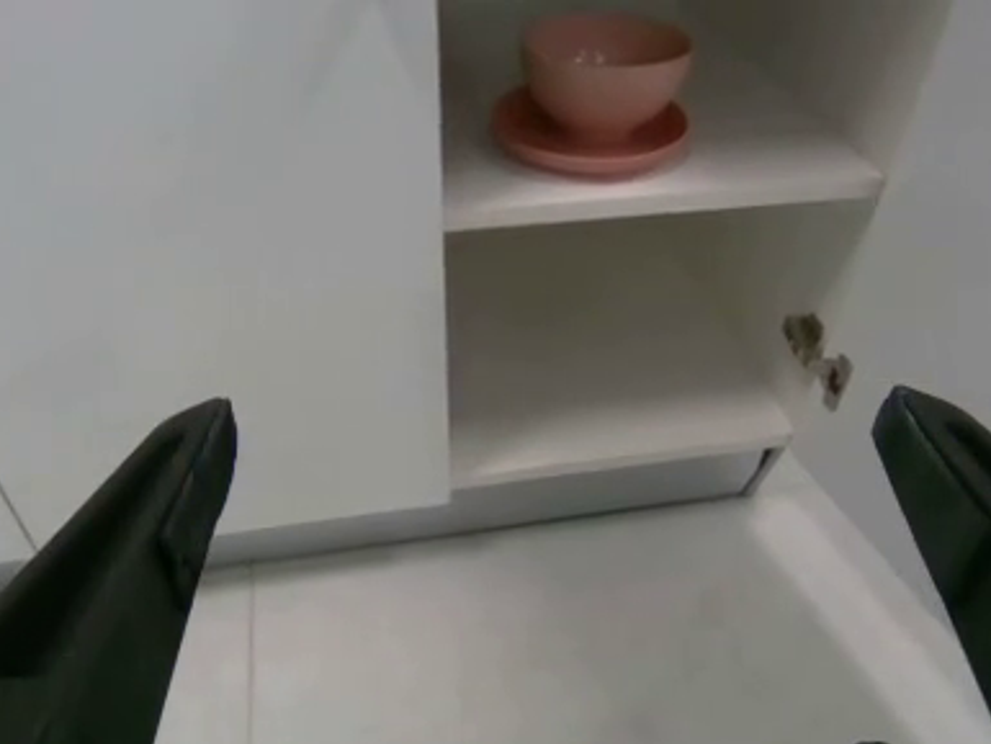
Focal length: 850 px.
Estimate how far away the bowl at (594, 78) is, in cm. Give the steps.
Actual span ≈ 12.7 cm
Opposite edges: (526, 78), (683, 78)
Apparent span = 683 - 526 = 157 px
Distance from the camera = focal length · actual span / apparent span = 850 · 12.7 / 157 = 68.8 cm
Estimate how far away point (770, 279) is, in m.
0.87
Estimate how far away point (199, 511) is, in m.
0.12
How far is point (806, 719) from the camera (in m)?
0.80
